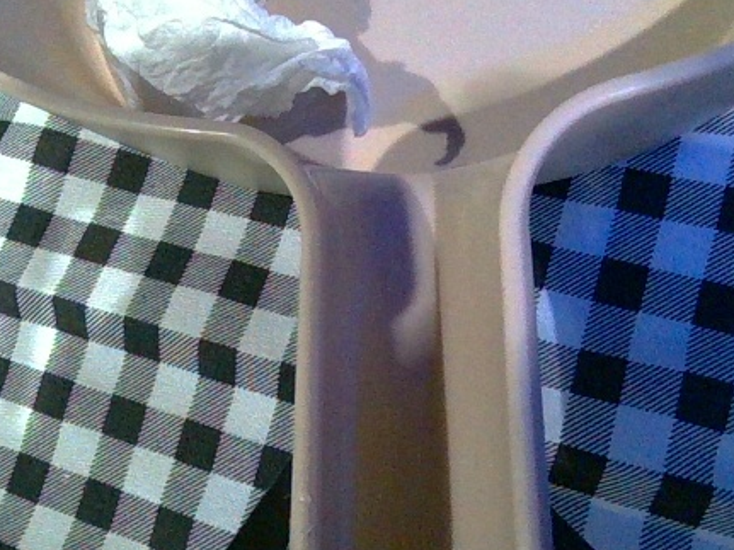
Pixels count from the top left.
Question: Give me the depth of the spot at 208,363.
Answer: 15.8 cm.

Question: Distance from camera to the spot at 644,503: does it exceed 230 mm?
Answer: No.

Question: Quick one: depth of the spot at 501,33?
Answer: 15.9 cm.

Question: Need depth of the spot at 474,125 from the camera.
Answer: 15.4 cm.

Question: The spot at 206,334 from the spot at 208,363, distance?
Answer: 0.7 cm.

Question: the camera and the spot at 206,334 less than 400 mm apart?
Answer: Yes.

